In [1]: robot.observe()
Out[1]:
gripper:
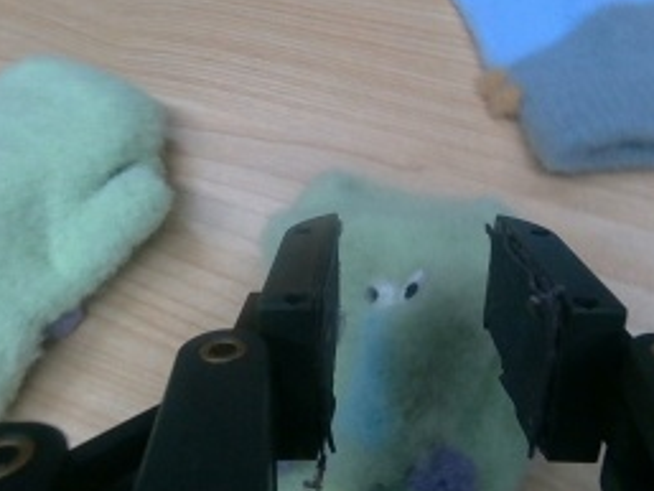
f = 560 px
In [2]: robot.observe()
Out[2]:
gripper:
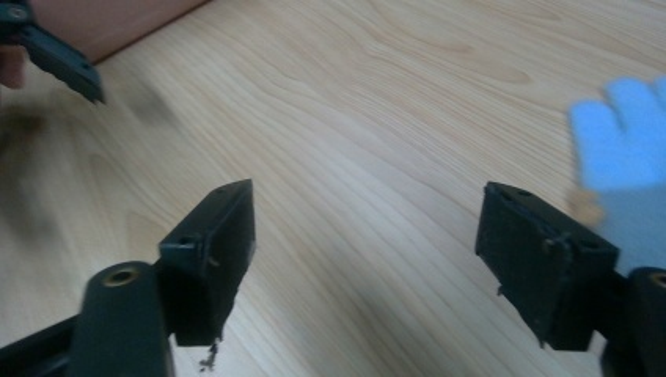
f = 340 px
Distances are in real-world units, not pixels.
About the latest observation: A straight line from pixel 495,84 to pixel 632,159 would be 0.080 m long.
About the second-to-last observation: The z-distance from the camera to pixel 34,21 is 0.226 m.
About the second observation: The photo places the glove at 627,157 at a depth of 0.160 m.
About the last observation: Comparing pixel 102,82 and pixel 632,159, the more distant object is pixel 102,82.
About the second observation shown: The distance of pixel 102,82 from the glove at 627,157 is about 0.329 m.
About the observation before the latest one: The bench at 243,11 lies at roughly 0.216 m from the camera.
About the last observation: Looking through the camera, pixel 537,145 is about 0.180 m away.
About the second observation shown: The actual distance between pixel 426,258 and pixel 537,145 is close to 0.089 m.
